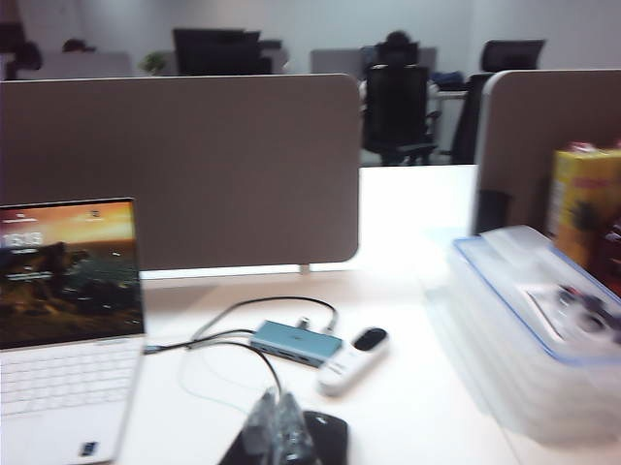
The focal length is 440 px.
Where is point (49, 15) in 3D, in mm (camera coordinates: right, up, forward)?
(-2481, 2001, 4094)

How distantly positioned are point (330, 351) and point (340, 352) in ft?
0.055

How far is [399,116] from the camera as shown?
3.237 m

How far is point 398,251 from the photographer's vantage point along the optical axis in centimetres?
89.5

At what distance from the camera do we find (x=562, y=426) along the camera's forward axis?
18.00 inches

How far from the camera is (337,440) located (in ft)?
1.408

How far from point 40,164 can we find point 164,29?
3971 mm

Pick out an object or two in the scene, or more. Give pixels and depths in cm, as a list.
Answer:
- dark mouse (325, 437): 42.6 cm

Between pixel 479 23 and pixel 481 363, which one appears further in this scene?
pixel 479 23

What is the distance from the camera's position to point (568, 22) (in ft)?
8.796

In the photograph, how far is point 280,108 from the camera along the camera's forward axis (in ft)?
2.259

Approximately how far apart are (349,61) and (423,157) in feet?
5.692

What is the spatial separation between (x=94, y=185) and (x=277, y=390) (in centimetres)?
45.0

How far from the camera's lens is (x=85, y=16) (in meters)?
4.104

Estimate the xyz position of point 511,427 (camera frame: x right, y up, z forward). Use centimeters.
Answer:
(21.2, -21.4, 48.2)

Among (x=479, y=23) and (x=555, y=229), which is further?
(x=479, y=23)

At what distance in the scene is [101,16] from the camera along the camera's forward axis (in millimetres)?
4103

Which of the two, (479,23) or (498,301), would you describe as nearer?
(498,301)
